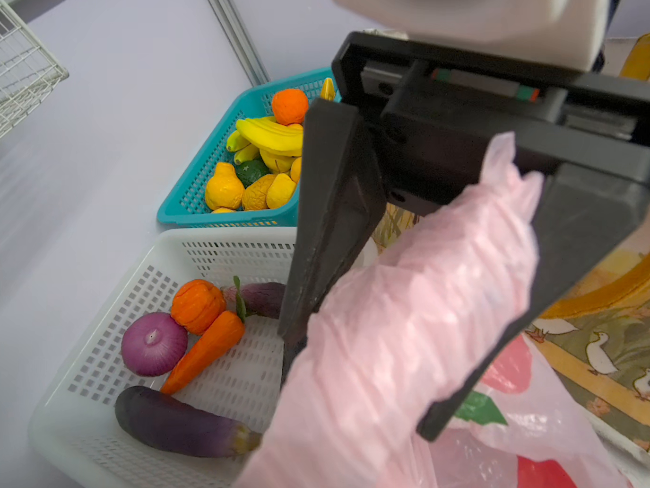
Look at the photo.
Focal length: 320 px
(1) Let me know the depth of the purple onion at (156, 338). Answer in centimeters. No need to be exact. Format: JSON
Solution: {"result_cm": 39}
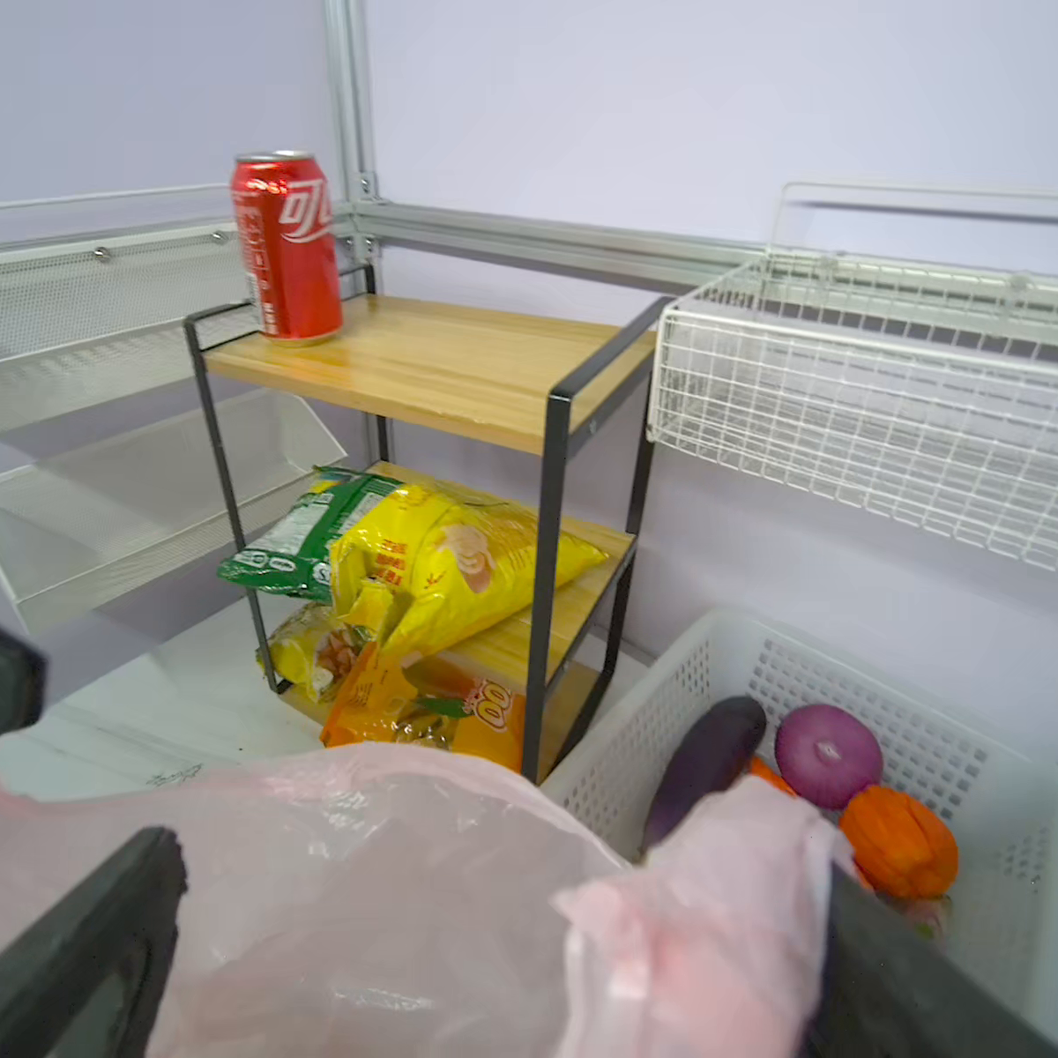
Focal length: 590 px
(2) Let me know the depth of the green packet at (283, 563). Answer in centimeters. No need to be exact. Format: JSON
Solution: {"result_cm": 48}
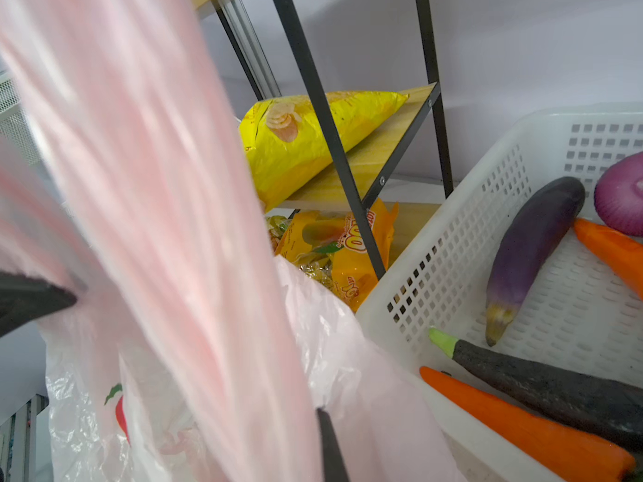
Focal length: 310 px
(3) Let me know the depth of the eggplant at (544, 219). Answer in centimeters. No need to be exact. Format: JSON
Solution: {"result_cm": 33}
